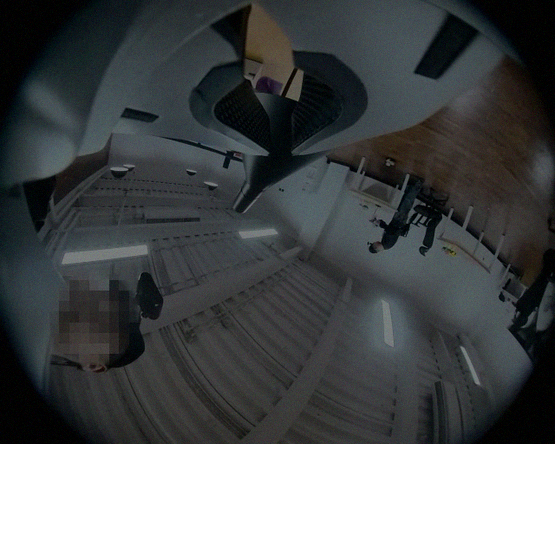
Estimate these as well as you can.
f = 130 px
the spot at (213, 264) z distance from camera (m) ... 2.3
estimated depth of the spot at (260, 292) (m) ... 2.1
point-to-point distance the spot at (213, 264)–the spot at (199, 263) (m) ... 0.3
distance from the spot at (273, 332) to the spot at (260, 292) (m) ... 0.7
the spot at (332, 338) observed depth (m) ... 1.4
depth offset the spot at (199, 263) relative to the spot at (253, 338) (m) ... 0.8
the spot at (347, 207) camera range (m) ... 3.1
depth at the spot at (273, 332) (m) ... 1.5
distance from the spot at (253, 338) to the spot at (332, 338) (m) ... 1.1
